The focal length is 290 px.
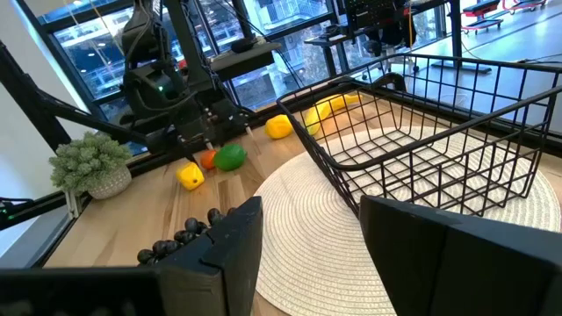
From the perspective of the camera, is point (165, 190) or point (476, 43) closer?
point (165, 190)

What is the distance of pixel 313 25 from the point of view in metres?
3.41

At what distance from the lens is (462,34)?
347.8 centimetres

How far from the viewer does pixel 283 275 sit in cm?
30.1

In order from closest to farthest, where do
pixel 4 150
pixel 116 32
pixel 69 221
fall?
pixel 69 221
pixel 4 150
pixel 116 32

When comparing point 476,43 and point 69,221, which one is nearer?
point 69,221

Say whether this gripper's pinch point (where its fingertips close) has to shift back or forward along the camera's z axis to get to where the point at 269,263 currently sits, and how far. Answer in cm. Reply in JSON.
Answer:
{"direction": "forward", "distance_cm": 21.3}

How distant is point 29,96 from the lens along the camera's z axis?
0.59 meters

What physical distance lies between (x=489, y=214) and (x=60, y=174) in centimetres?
74.7

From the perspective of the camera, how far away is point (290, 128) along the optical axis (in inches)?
25.51

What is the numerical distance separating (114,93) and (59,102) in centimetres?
319.0

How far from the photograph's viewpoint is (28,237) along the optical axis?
59.0 centimetres

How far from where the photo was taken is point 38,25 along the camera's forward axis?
288.8 cm

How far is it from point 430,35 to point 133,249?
4006 millimetres

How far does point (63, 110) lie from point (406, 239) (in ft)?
2.51

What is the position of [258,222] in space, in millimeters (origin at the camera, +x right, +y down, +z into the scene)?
(-8, 20, 89)

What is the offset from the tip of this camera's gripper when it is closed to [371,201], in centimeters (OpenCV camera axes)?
(1.9, -0.4, -1.2)

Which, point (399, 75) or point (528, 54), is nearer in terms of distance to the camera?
point (399, 75)

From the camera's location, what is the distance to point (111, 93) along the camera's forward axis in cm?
334.7

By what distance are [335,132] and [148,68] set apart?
0.34m

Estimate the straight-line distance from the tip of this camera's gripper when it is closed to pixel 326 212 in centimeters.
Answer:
26.7

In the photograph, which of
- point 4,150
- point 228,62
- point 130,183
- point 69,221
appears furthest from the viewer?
point 4,150

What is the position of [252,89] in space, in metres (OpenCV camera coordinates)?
(-0.379, -0.797, 3.285)

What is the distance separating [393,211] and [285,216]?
12.31 inches

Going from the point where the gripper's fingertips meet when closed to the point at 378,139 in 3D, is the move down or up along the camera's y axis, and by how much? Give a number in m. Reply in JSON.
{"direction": "up", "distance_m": 0.053}

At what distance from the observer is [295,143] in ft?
1.95

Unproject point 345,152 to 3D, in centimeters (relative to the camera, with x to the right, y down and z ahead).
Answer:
(10.4, -1.2, 49.2)
